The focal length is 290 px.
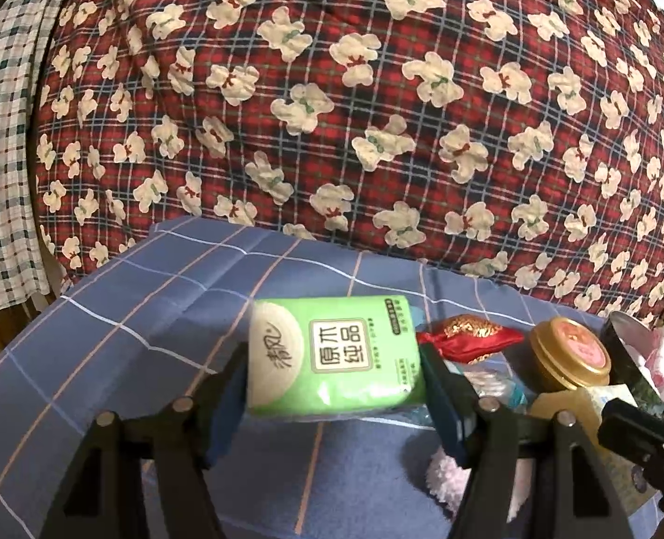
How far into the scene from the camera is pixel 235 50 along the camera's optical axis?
0.278 meters

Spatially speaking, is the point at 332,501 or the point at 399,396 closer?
the point at 399,396

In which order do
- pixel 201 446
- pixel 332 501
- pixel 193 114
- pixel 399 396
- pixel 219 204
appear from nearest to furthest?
pixel 201 446 → pixel 399 396 → pixel 332 501 → pixel 193 114 → pixel 219 204

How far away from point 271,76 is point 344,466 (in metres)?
0.402

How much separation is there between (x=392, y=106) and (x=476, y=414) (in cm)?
33.2

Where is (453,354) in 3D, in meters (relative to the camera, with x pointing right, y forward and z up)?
(0.102, 0.218, -0.071)

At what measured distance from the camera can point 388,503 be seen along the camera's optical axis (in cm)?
12.3

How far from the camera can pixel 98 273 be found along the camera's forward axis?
0.800ft

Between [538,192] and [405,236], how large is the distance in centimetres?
21.4

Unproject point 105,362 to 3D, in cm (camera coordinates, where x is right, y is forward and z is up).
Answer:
(-17.1, 15.7, -6.8)

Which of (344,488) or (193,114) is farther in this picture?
(193,114)

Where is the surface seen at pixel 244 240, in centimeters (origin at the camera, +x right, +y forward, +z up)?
(-12.1, 38.0, 4.1)

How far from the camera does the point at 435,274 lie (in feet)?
1.295

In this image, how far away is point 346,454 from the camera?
15.1 cm

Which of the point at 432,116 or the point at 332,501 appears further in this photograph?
the point at 432,116

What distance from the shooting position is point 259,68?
29.0 cm

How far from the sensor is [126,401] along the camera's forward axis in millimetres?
139

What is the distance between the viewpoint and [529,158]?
0.299 metres

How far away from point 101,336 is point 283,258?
0.228m

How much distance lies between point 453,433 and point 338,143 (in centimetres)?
33.5

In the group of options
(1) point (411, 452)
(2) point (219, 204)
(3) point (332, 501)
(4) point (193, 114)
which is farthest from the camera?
(2) point (219, 204)

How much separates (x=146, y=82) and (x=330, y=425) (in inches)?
21.27

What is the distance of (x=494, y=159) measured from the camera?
1.017 ft
